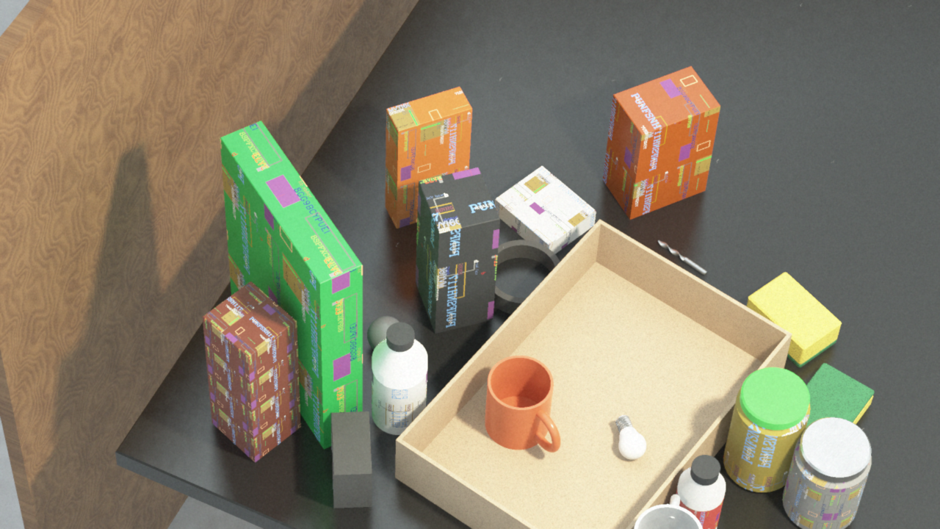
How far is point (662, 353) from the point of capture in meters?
2.736

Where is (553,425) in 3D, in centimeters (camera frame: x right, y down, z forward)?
(8.9, 17.3, 259.1)

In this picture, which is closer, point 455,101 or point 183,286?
point 455,101

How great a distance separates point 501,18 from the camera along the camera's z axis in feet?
9.980

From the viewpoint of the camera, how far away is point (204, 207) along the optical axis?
9.751ft

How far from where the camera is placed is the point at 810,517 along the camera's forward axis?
2.577 m

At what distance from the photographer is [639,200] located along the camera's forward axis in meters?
2.832

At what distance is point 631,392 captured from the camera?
8.866ft

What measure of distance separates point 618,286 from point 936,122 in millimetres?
480

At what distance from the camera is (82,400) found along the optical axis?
2831 millimetres

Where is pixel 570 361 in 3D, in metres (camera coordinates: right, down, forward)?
(0.114, 0.110, 2.725)

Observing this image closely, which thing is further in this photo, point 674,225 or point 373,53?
point 373,53

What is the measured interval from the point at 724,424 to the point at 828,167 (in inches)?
17.39

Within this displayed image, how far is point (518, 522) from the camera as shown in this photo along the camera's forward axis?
2.516 m

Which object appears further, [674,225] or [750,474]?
[674,225]

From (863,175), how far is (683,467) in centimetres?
53.2

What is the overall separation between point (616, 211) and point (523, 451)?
0.360 metres

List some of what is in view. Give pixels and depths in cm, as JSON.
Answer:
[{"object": "mug", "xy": [521, 405], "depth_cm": 268.2}]
